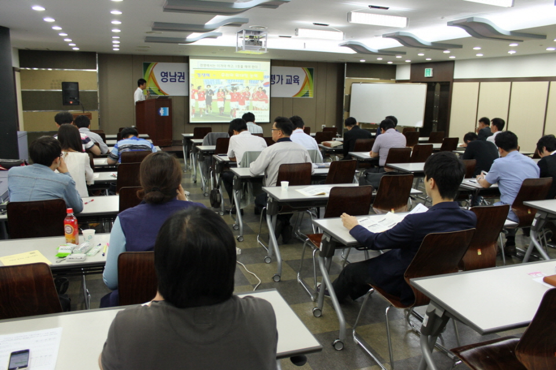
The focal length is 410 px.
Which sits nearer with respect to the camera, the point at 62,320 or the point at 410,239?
the point at 62,320

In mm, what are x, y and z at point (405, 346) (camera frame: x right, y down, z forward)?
(879, 1116, 2832)

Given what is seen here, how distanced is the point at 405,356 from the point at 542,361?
108 centimetres

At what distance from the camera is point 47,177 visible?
2.95 m

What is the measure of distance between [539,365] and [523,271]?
0.72 m

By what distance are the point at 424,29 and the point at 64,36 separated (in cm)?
760

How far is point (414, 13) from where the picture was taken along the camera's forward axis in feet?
22.3

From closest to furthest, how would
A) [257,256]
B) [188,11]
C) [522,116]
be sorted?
1. [257,256]
2. [188,11]
3. [522,116]

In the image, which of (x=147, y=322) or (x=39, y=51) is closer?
(x=147, y=322)

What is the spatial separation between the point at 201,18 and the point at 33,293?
5785 millimetres

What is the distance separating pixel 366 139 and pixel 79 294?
5.65 m

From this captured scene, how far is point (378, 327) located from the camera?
3055mm

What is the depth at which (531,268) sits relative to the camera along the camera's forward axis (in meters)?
2.37

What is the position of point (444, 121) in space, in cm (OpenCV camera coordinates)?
(528, -201, 1299)

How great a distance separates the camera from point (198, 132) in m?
9.49

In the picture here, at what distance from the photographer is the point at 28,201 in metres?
2.80

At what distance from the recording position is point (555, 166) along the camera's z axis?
4.44 metres

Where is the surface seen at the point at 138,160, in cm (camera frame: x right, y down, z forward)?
(-176, -31, 515)

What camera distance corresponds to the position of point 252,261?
13.9ft

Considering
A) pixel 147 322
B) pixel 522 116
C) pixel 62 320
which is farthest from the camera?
pixel 522 116

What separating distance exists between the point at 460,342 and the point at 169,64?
38.5 ft

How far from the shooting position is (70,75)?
11.7m

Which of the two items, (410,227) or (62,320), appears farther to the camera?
(410,227)
